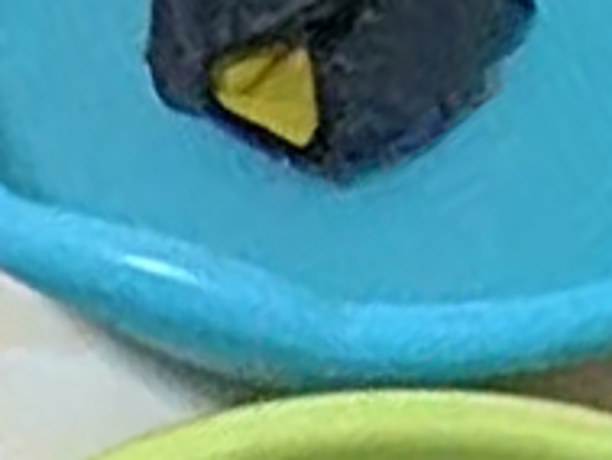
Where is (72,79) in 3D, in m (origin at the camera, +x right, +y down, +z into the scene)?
(-0.095, -0.062, 0.837)

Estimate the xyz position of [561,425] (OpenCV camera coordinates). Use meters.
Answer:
(0.078, 0.060, 0.638)

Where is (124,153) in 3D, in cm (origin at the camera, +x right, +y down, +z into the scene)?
(-7.3, -3.1, 82.9)

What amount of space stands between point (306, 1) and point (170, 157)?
0.303ft

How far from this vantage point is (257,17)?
2.829 ft

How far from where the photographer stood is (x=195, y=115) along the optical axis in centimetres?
85.2

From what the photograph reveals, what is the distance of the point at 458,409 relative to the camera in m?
0.640

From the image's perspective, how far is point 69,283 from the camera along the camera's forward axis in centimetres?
69.3

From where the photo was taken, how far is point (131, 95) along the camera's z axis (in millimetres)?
851

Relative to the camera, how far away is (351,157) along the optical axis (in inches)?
33.46

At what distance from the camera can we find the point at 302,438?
2.109ft

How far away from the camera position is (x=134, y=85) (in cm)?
85.8

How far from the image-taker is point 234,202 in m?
0.833
